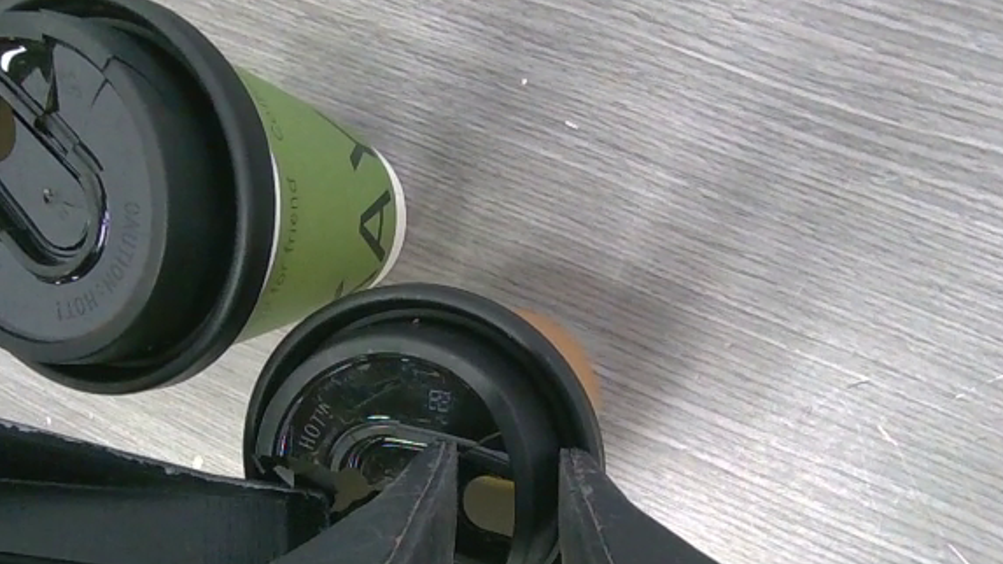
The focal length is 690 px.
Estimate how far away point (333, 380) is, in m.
0.150
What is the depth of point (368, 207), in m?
0.208
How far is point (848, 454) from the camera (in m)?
0.224
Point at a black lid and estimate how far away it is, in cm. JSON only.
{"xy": [88, 190], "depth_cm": 13.8}
